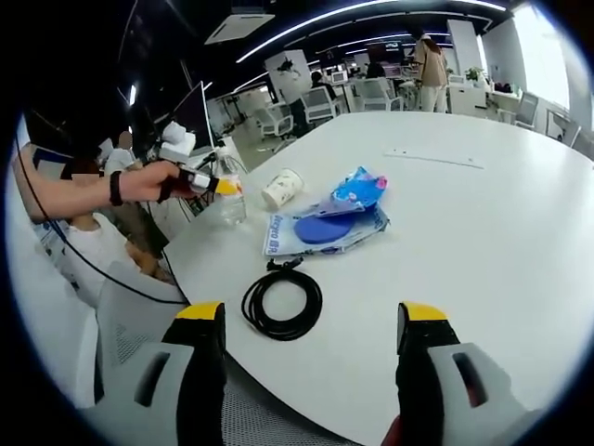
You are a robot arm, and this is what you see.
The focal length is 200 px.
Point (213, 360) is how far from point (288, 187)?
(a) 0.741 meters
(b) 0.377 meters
(b)
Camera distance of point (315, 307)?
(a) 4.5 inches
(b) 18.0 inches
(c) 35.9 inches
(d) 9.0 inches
(d)
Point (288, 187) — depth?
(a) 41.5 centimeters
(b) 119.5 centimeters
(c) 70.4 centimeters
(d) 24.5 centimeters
(a)
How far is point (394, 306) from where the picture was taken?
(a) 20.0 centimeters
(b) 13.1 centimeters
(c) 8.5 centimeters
(a)
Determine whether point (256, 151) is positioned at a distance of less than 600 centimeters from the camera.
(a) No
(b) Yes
(b)
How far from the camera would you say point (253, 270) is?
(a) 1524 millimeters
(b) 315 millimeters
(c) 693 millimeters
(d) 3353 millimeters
(b)
